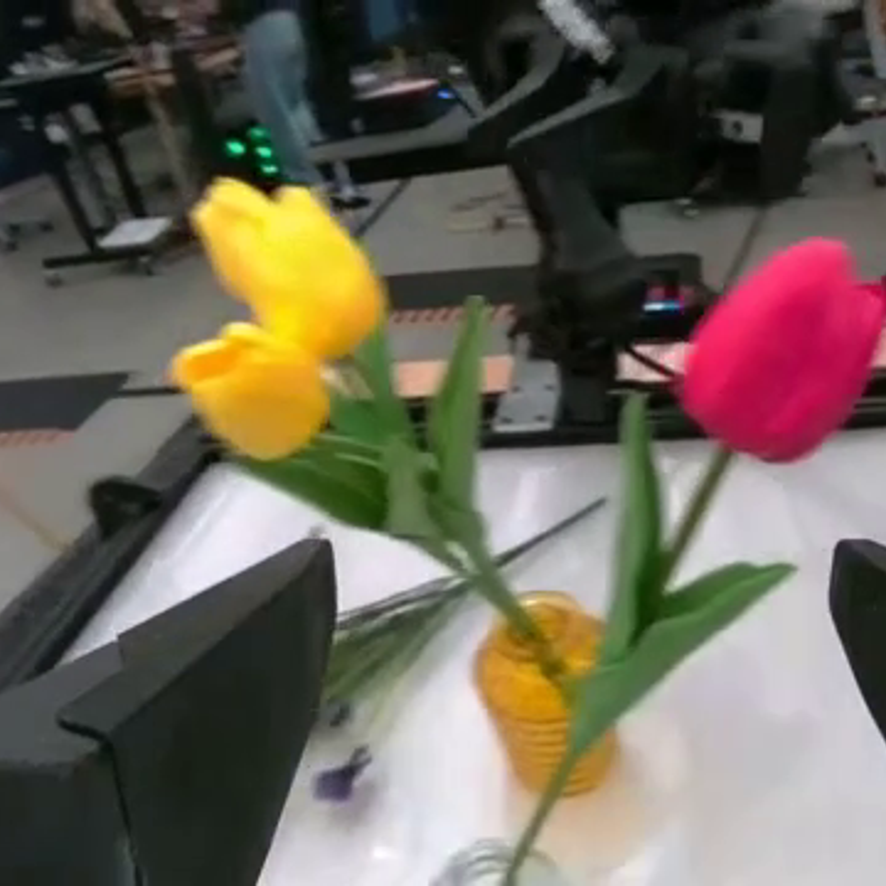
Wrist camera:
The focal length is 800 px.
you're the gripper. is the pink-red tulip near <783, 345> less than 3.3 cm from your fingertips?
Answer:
no
